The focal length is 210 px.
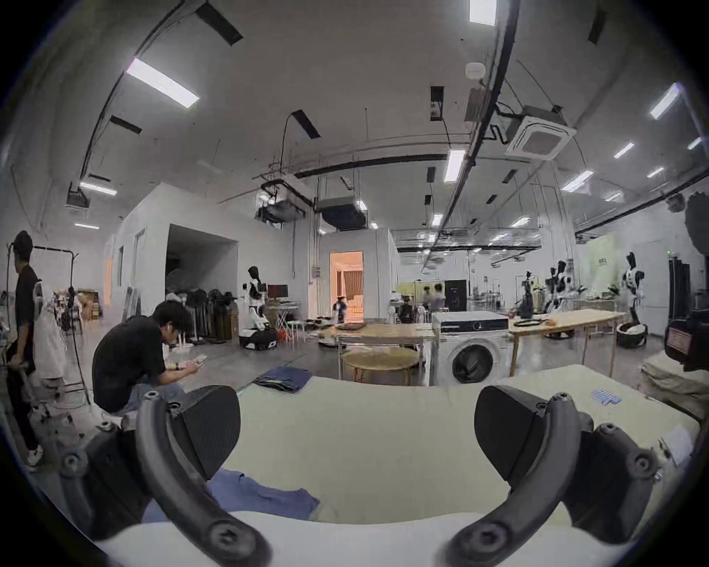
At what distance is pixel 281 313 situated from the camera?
4.735m

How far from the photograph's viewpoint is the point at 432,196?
7.979 meters

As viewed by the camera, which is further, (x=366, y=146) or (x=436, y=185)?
(x=436, y=185)

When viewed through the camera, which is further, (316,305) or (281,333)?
(316,305)

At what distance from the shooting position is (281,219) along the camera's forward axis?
19.933 ft

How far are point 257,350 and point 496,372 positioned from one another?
143.56 inches

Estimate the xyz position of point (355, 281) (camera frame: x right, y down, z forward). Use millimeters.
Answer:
(8, -79, 6914)

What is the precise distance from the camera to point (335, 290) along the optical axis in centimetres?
699.0

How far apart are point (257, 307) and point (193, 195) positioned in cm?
275.1

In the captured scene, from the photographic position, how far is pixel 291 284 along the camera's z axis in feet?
21.005

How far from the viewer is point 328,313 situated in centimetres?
671.7

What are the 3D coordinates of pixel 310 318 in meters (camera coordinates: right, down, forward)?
(-1.336, 1.025, 6.239)

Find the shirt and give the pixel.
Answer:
[260,495]

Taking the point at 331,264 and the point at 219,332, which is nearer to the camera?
the point at 219,332

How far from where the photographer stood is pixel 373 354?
6.767ft

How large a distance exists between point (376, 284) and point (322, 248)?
214.4 cm

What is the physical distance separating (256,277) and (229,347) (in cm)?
151.6

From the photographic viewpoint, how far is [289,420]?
69.2cm
